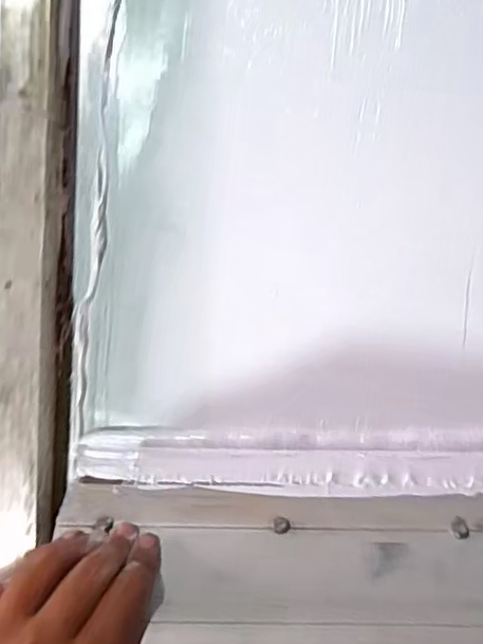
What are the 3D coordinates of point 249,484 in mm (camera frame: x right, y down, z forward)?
(6, 97, 377)

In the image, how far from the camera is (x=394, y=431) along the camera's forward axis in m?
0.392

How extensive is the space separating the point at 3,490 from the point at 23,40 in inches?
10.40

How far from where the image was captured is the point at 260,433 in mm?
401

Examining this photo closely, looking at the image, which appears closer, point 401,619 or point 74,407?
point 401,619

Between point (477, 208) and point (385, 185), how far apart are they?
59 millimetres

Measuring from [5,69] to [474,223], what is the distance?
0.971 ft

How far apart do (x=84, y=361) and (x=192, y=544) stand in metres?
0.134

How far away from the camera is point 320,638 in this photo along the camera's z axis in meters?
0.310

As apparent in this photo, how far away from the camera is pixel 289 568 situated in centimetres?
33.5

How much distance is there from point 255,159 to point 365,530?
0.230 metres

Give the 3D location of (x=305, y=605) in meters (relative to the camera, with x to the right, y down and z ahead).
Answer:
(0.033, 0.144, 0.320)

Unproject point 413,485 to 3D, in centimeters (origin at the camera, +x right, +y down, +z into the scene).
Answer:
(10.3, 9.8, 36.8)

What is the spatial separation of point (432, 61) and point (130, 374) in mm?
274

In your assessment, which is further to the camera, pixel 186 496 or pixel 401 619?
pixel 186 496

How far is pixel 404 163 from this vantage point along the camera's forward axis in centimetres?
38.5

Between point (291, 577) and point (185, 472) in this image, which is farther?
point (185, 472)

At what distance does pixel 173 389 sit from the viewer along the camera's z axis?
16.02 inches

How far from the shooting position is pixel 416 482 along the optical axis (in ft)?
1.212

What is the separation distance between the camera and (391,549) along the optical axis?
13.38 inches

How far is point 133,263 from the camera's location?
0.403 meters
